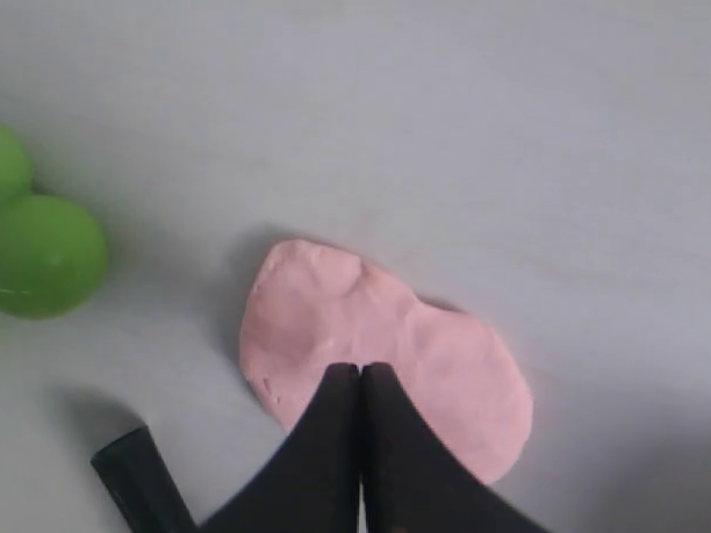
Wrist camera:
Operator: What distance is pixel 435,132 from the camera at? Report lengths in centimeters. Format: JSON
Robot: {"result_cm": 14.7}
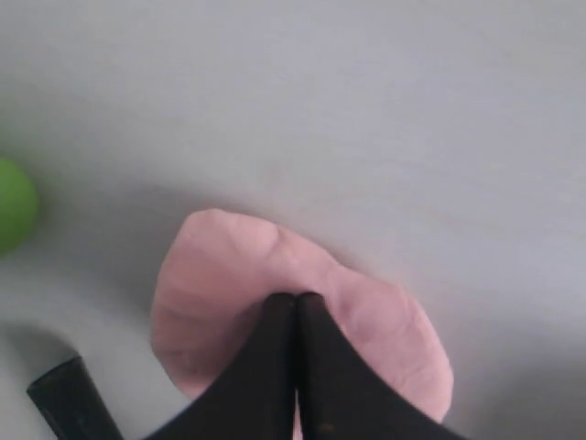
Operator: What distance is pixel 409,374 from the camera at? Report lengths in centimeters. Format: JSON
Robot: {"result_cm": 11.8}
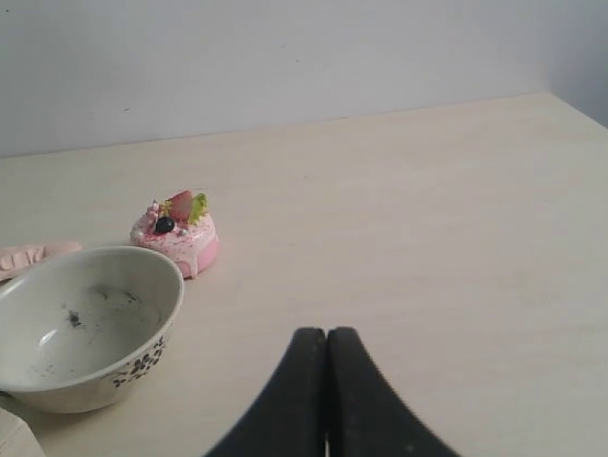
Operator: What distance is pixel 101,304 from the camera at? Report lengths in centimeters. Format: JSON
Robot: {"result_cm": 39.0}
